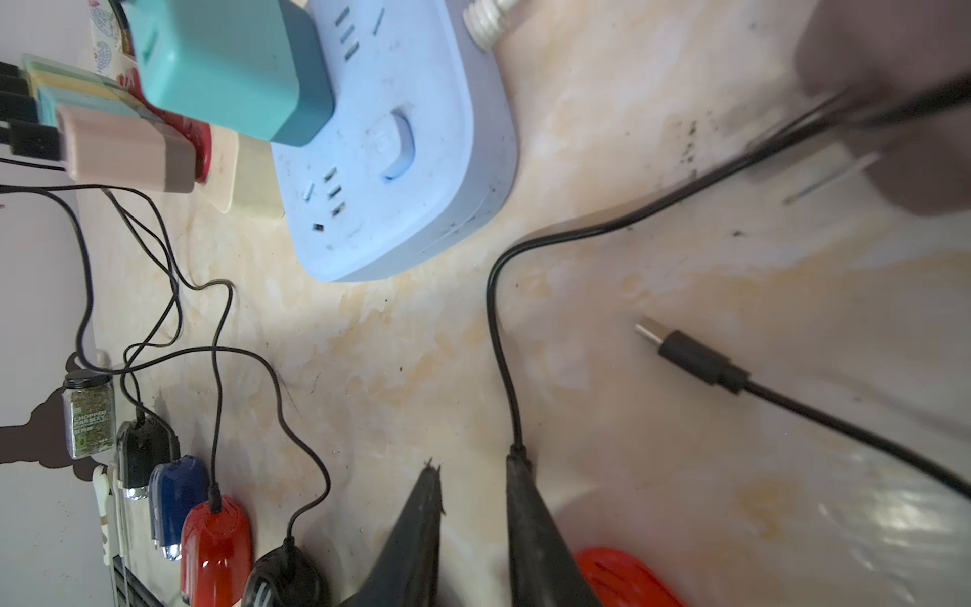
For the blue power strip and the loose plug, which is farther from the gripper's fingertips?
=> The blue power strip.
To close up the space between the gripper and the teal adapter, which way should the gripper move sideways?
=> Left.
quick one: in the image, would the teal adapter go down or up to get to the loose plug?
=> Down.
